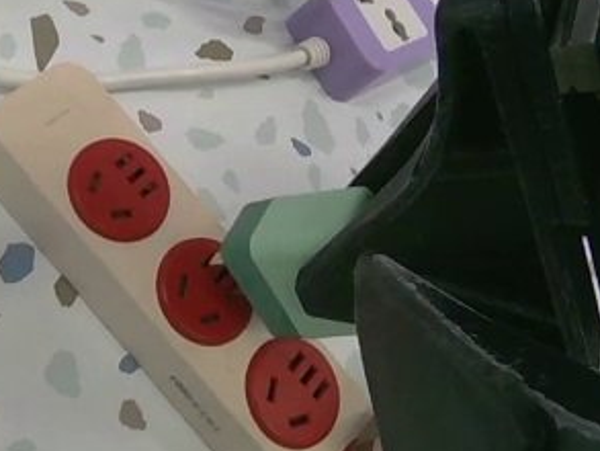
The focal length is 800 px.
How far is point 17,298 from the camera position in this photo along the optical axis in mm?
261

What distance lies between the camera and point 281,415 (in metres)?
0.270

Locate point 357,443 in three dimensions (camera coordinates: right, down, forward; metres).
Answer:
(0.018, 0.072, 0.281)

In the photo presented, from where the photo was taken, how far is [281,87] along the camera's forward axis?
1.181 feet

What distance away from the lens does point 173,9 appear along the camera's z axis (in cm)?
33.9

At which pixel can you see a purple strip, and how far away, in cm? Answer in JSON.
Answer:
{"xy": [383, 25], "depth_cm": 36.7}

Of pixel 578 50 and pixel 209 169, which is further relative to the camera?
pixel 209 169

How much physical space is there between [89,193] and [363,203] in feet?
0.290

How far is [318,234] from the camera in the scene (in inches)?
9.11

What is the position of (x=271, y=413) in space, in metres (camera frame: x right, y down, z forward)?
(-0.010, 0.060, 0.268)

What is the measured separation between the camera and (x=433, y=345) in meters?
0.111

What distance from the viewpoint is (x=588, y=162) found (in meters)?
0.153

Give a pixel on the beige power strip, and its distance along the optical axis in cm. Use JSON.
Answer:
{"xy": [35, 136], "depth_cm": 25.2}

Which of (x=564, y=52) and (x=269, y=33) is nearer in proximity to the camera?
(x=564, y=52)

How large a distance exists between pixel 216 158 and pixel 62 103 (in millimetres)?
81

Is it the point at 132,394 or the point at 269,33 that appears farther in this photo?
the point at 269,33

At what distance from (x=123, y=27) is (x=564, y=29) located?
0.745ft

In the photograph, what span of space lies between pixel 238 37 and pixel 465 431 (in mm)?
280

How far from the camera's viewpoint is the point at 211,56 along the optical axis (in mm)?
343
